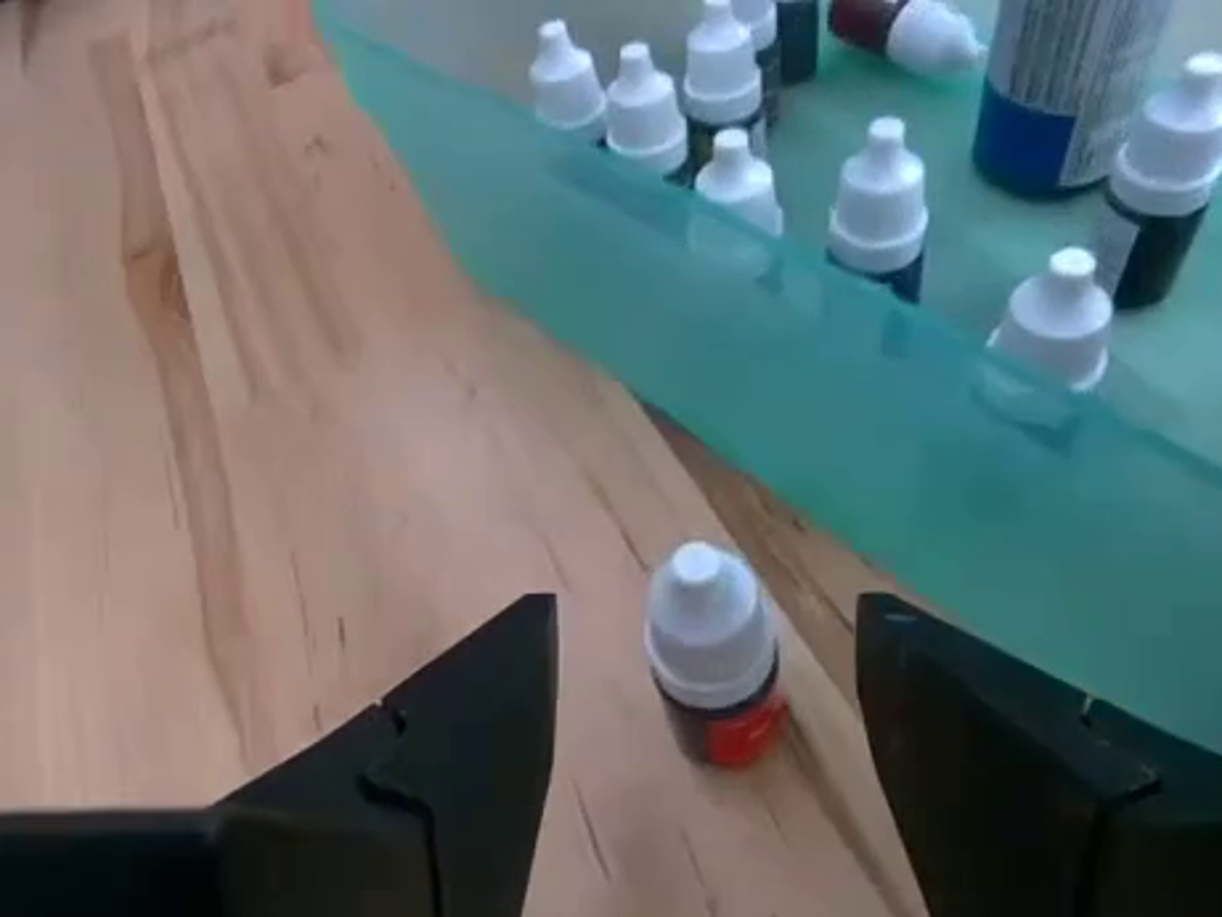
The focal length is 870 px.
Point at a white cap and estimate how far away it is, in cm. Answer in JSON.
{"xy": [711, 640], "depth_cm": 11.2}
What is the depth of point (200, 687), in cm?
16.4
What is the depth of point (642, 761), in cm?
14.2
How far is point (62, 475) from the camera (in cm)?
20.4
